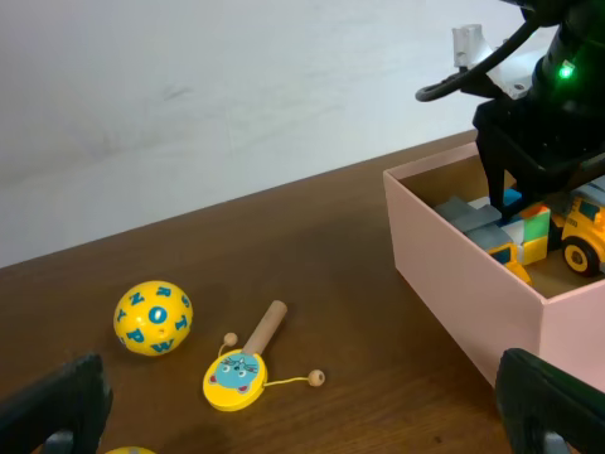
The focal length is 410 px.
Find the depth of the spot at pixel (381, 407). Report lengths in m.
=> 0.274 metres or so.
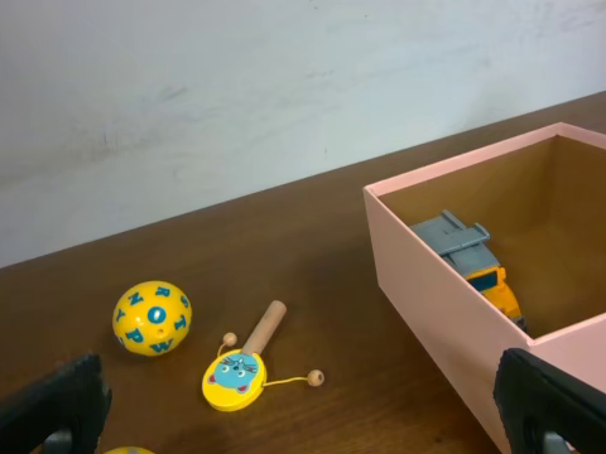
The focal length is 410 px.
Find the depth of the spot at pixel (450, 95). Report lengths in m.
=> 0.621 metres or so.
